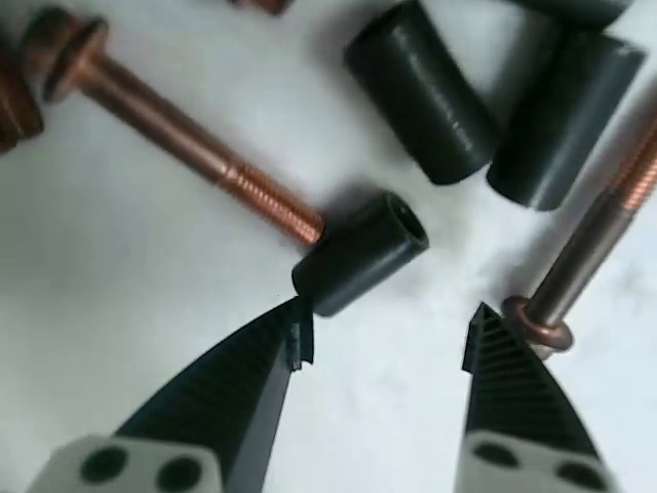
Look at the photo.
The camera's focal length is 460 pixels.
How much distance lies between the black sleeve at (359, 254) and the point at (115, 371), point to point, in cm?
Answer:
10.3 cm
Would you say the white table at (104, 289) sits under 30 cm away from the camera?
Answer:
Yep
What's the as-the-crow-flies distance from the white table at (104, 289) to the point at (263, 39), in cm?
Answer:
8.8 cm
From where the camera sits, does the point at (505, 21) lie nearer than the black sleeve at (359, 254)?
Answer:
Yep
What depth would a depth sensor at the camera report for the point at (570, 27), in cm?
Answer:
8.2 cm
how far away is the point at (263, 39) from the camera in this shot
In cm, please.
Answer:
9.5 cm
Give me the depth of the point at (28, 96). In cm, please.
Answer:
10.4 cm
